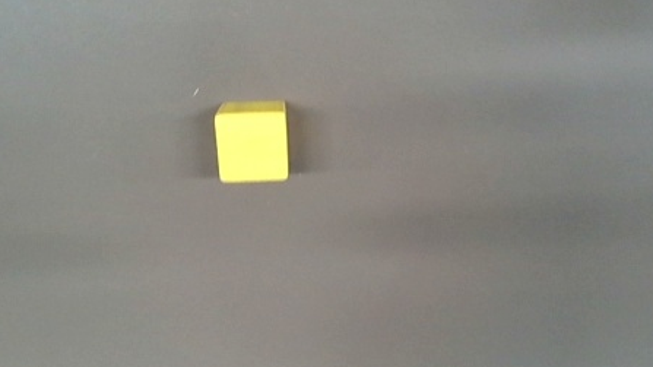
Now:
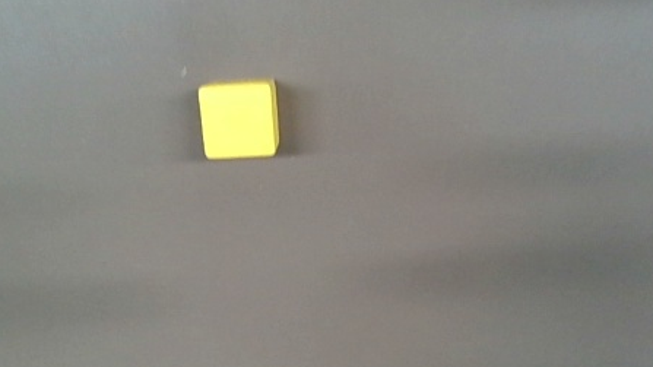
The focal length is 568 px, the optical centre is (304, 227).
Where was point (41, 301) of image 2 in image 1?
[52, 309]
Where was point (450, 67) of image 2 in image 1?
[455, 93]
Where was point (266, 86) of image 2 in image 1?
[281, 114]
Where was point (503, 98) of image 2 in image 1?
[504, 123]
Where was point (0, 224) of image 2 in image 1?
[11, 235]
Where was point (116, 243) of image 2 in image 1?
[126, 254]
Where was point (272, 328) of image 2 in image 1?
[277, 333]
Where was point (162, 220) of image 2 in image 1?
[173, 232]
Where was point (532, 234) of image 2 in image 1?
[524, 249]
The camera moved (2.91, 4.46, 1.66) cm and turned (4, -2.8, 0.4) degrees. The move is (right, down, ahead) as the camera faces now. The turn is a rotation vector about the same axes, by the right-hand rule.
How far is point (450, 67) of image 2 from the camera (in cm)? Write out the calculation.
In image 1: (455, 93)
Lens distortion: small
Without the rotation = (455, 93) rotated by (-4, 2.8, -0.4) degrees = (482, 132)
Shift in y = 132 - 67 = 65 px
Pixels from centre = 132 - 227 = -95 px
Depth = (focal length * move down - pixels from centre * move ahead) / shift = (568 * 4.46 - (-95) * 1.66) / 65 = (2533.28 - (-157.7)) / 65 = 2690.98 / 65 = 41.4 cm
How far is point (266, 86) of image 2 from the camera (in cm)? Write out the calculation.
In image 1: (281, 114)
Lens distortion: small
Without the rotation = (281, 114) rotated by (-4, 2.8, -0.4) degrees = (308, 155)
Shift in y = 155 - 86 = 69 px
Pixels from centre = 155 - 227 = -72 px
Depth = (focal length * move down - pixels from centre * move ahead) / shift = (568 * 4.46 - (-72) * 1.66) / 69 = (2533.28 - (-119.52)) / 69 = 2652.8 / 69 = 38.4 cm
